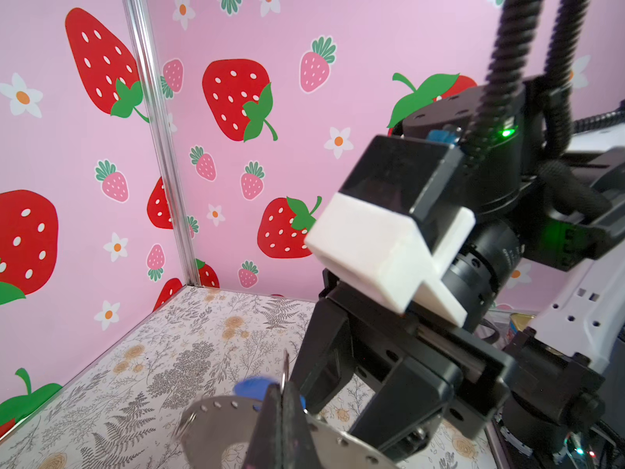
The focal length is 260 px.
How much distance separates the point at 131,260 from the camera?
61.5 cm

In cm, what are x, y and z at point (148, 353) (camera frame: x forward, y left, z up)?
(52.0, 35.5, -24.1)

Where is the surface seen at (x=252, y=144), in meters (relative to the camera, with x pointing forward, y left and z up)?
(0.654, 0.155, 0.209)

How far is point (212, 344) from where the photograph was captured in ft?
1.791

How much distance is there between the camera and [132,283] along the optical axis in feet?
2.026

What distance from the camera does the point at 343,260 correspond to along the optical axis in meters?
0.082

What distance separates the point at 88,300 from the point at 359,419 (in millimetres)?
646

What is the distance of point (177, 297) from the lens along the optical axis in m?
0.714

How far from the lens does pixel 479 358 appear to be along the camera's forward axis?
4.77 inches

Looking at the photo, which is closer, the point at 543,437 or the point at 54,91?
the point at 543,437

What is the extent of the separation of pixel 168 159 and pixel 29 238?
36.4 centimetres

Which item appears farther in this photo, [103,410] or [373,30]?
[373,30]

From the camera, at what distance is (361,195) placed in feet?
0.284

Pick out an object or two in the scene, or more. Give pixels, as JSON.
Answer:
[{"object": "keyring", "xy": [214, 414]}]

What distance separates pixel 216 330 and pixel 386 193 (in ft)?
2.002

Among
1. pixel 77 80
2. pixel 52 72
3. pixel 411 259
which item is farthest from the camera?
pixel 77 80

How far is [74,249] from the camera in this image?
0.486 meters

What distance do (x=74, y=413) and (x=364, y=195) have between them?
606mm
